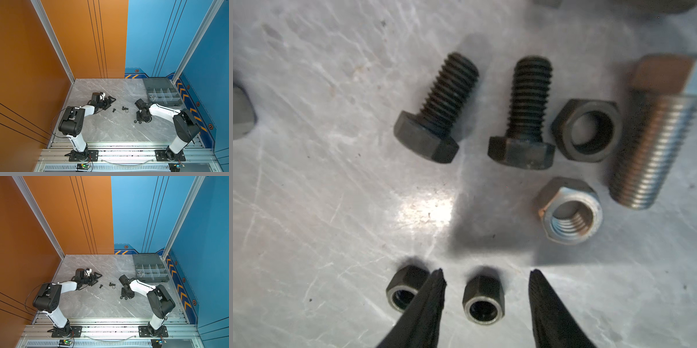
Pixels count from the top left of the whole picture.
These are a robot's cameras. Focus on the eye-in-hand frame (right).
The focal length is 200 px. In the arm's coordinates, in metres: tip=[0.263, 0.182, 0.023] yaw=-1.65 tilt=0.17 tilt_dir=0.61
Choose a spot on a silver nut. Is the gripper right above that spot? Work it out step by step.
Silver nut: at (571, 211)
Spot straight below the gripper: (486, 261)
Offset right in the image ≈ 0.040 m
Offset up in the image ≈ 0.031 m
Image right, in the arm's axes = (cos(yaw), sin(yaw)) = (cos(-1.65), sin(-1.65)) = (-0.079, -0.997)
Image up, in the arm's axes = (-sin(yaw), cos(yaw)) = (0.997, -0.079)
Move = offset right × image right + offset up × image up = 0.040 × (-0.079, -0.997) + 0.031 × (0.997, -0.079) = (0.028, -0.042) m
Goal = tip + move = (0.263, 0.182) + (0.028, -0.042) = (0.291, 0.140) m
Length of the move = √(0.028² + (-0.042)²) = 0.050 m
Lined up (within 0.02 m)? 0.050 ≥ 0.02, so no
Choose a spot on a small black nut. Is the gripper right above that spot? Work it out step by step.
Small black nut: at (483, 301)
Spot straight below the gripper: (486, 261)
Offset right in the image ≈ -0.001 m
Offset up in the image ≈ -0.022 m
Image right, in the arm's axes = (cos(yaw), sin(yaw)) = (cos(-1.65), sin(-1.65)) = (-0.079, -0.997)
Image up, in the arm's axes = (-sin(yaw), cos(yaw)) = (0.997, -0.079)
Move = offset right × image right + offset up × image up = -0.001 × (-0.079, -0.997) + (-0.022) × (0.997, -0.079) = (-0.022, 0.003) m
Goal = tip + move = (0.263, 0.182) + (-0.022, 0.003) = (0.241, 0.185) m
Length of the move = √((-0.022)² + 0.003²) = 0.022 m
Lined up (within 0.02 m)? 0.022 ≥ 0.02, so no
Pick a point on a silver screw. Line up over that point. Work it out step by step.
Silver screw: at (657, 135)
Spot straight below the gripper: (486, 261)
Offset right in the image ≈ 0.058 m
Offset up in the image ≈ 0.067 m
Image right, in the arm's axes = (cos(yaw), sin(yaw)) = (cos(-1.65), sin(-1.65)) = (-0.079, -0.997)
Image up, in the arm's axes = (-sin(yaw), cos(yaw)) = (0.997, -0.079)
Move = offset right × image right + offset up × image up = 0.058 × (-0.079, -0.997) + 0.067 × (0.997, -0.079) = (0.062, -0.063) m
Goal = tip + move = (0.263, 0.182) + (0.062, -0.063) = (0.325, 0.119) m
Length of the move = √(0.062² + (-0.063)²) = 0.088 m
Already lined up (within 0.02 m)? 0.088 ≥ 0.02, so no
